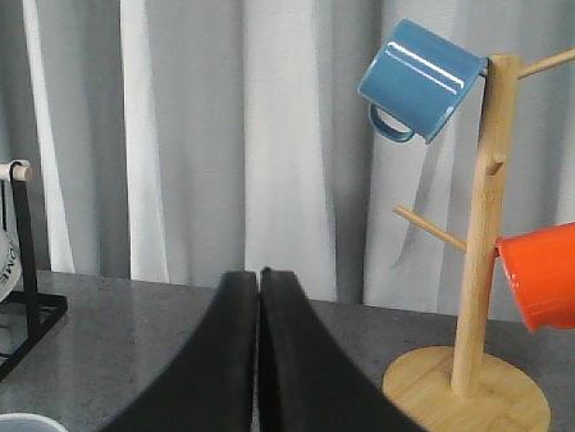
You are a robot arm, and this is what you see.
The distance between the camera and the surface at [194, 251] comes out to 739 mm.
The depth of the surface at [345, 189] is 688 mm.
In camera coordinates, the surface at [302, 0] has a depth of 590 mm.
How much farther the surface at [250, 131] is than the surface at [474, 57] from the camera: 218 mm.
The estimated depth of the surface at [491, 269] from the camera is 504 mm.
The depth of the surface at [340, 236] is 702 mm.
